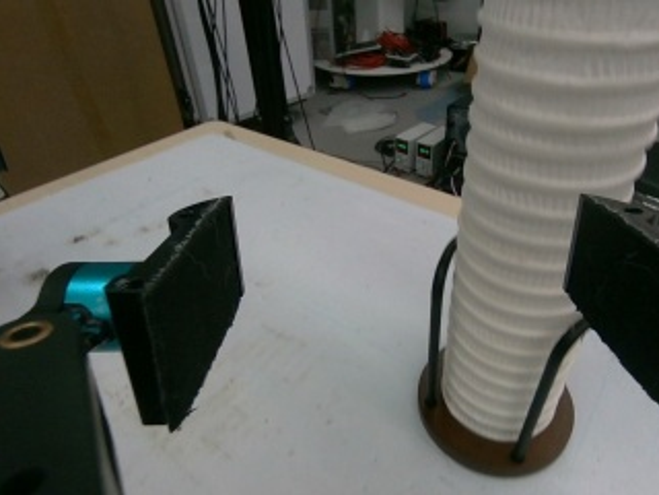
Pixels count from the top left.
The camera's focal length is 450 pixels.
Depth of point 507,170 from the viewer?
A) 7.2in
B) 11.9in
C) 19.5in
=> A)
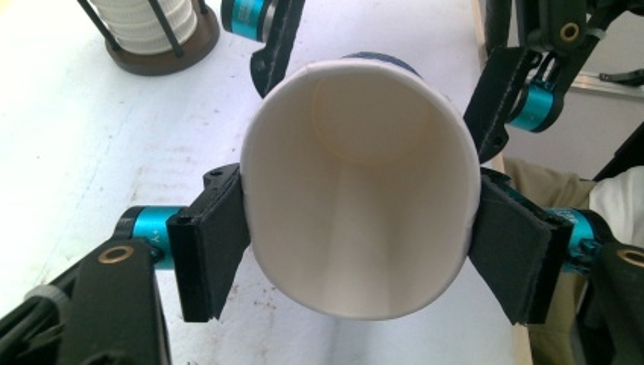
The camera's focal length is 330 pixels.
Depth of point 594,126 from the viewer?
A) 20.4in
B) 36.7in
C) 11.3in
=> B)
